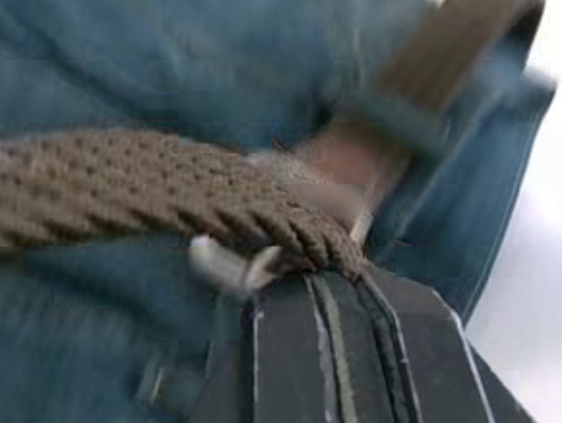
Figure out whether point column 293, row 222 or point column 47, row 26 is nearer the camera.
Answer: Point column 293, row 222 is the nearer one.
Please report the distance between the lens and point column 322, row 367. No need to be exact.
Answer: Depth: 66 mm.
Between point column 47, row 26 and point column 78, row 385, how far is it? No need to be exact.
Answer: My estimate is 129 mm.
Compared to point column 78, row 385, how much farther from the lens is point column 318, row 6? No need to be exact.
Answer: Something like 157 mm.
